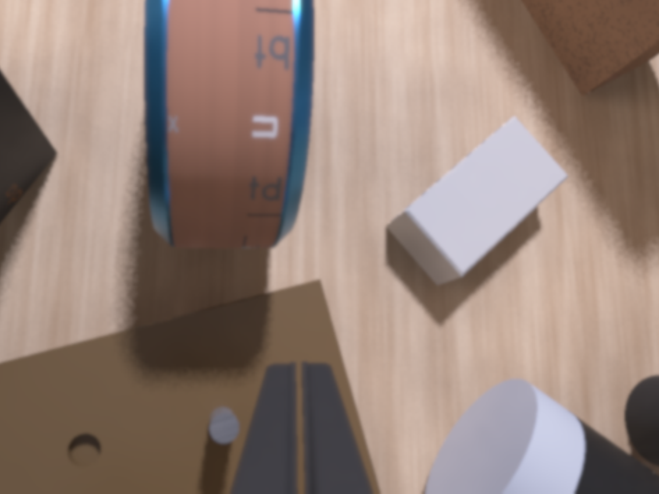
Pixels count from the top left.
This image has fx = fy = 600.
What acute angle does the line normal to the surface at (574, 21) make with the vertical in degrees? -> 90
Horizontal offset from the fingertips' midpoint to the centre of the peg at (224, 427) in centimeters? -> 1.9
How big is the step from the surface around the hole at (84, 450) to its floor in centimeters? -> 0.5
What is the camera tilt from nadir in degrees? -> 16
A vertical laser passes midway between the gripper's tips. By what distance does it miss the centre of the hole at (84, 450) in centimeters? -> 5.6
